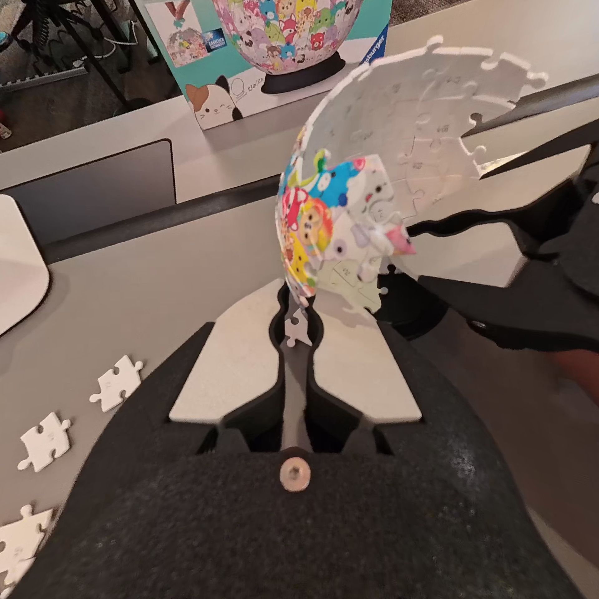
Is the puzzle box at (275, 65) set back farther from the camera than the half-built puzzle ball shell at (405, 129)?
yes
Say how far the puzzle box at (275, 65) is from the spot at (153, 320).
25 cm
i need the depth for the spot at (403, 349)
8 cm
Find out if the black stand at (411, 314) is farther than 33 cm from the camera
no
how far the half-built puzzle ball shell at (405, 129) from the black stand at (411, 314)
10 cm
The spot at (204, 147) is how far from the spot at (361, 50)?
17 cm
